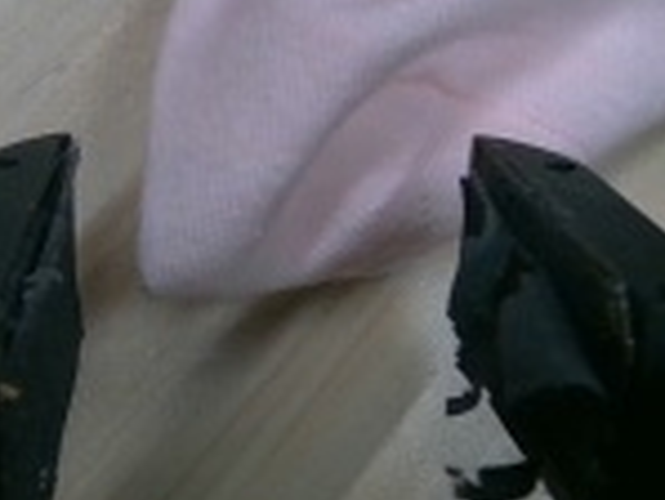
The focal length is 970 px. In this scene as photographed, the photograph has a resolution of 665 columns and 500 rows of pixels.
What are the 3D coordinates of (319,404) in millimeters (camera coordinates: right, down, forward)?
(-2, 18, 117)

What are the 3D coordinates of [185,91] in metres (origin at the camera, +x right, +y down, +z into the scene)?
(-0.016, -0.017, 0.101)

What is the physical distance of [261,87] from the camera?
9.9 cm

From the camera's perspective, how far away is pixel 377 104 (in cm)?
10.8

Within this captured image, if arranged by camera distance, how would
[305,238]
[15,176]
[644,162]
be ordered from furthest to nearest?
[644,162] > [305,238] > [15,176]

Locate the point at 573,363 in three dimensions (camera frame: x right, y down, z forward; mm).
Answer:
(18, 8, 78)

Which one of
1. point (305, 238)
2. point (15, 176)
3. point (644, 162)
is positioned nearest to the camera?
point (15, 176)

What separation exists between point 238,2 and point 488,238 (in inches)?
1.45

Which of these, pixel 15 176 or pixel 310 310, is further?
pixel 310 310

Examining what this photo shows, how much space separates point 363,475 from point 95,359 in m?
0.034

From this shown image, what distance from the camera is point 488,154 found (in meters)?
0.093

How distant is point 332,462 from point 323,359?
12mm

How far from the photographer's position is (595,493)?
77 millimetres

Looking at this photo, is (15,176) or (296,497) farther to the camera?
(296,497)

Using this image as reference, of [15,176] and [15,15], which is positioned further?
[15,15]

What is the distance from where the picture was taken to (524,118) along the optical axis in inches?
4.28

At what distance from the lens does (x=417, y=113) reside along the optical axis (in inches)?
4.27

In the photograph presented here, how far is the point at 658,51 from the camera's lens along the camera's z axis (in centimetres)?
12.1

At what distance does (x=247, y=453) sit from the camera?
0.114 metres

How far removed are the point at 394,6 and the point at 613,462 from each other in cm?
5.1

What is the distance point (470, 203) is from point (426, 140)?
0.53 inches

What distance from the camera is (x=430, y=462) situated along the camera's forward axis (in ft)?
0.390
